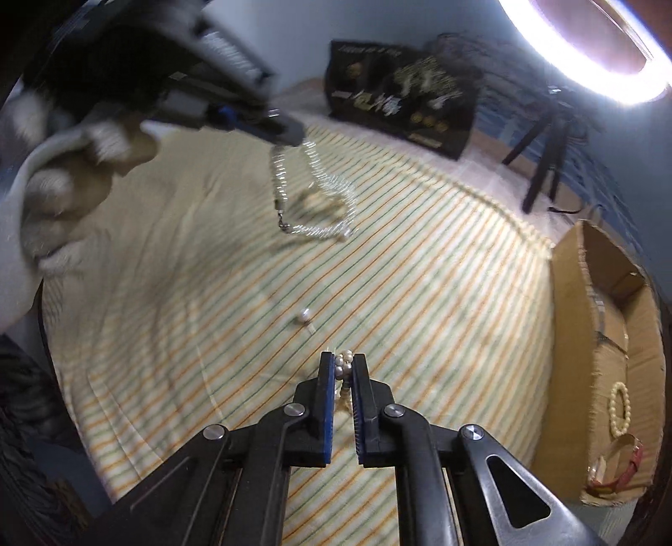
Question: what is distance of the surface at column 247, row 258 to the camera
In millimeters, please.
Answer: The depth is 209 millimeters.

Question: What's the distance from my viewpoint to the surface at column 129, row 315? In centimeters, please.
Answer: About 17.8 centimeters from the camera.

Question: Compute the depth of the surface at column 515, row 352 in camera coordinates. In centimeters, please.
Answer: It's 16.8 centimeters away.

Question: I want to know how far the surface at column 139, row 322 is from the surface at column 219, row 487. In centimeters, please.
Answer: Best guess: 19.4 centimeters.

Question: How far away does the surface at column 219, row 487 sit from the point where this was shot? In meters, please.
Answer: The camera is 0.047 meters from the surface at column 219, row 487.

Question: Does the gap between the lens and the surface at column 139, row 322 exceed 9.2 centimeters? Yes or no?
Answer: yes

